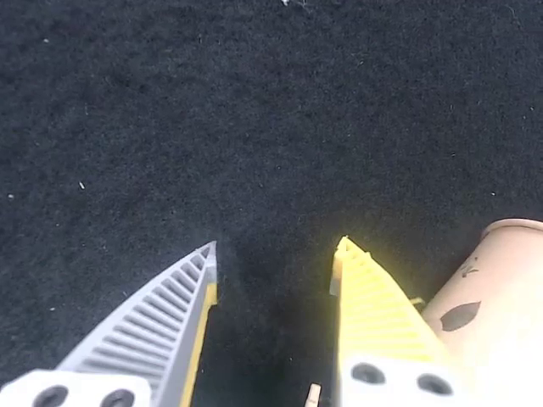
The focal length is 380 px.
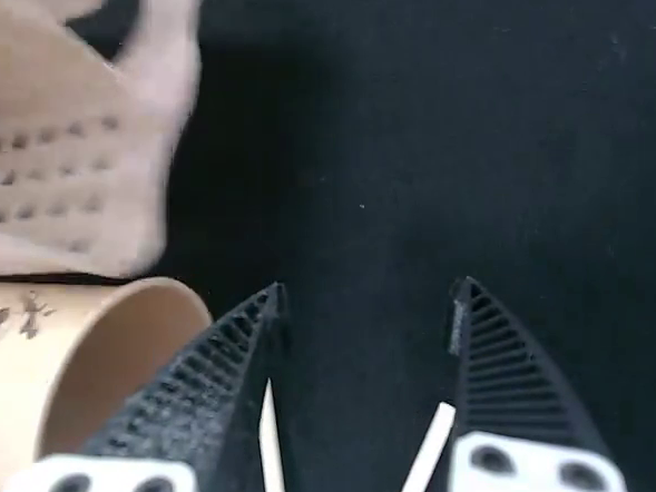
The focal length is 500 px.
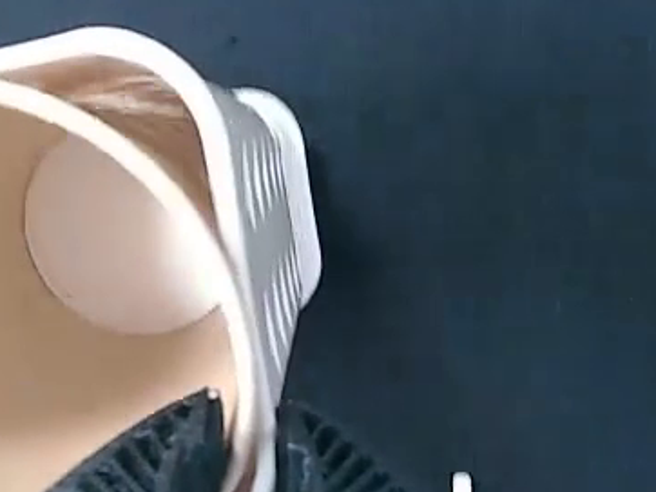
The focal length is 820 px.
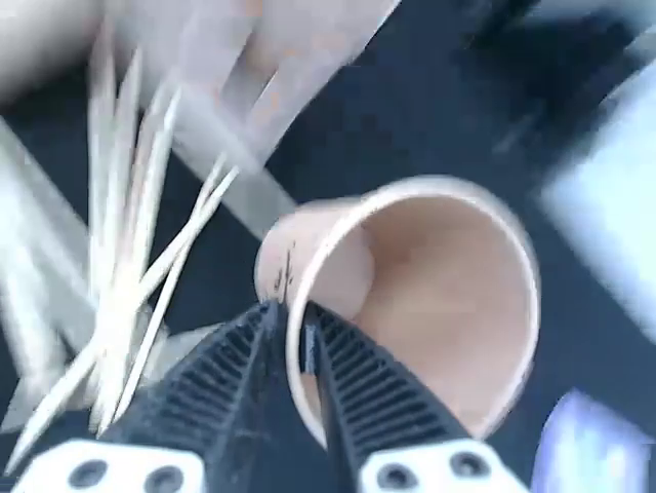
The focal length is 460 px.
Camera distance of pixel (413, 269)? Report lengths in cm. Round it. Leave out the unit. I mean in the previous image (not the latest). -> 26
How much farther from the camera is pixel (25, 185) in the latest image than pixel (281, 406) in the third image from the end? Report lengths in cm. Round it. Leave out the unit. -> 10
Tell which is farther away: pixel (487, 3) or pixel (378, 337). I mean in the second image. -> pixel (487, 3)
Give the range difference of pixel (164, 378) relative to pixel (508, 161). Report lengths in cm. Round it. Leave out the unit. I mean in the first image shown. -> -12
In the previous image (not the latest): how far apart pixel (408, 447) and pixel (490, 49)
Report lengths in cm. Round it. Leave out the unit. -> 13
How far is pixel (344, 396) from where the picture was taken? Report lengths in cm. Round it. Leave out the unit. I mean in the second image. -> 18
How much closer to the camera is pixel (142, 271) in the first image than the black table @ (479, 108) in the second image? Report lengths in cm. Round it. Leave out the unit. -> 6
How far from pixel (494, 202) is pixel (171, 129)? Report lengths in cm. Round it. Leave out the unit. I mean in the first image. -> 16
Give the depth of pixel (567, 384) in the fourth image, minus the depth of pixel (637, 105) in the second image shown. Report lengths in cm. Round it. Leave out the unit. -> 24
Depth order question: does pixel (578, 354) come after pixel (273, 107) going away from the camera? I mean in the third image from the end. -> no
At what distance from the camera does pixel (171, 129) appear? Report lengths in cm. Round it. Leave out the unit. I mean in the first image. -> 15
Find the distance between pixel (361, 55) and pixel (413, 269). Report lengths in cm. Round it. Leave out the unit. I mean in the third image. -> 7
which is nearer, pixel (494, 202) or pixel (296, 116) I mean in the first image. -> pixel (296, 116)
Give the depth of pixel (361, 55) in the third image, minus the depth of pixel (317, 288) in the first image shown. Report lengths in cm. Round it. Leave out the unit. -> 11
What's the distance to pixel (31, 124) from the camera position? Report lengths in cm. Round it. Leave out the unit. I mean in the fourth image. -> 29
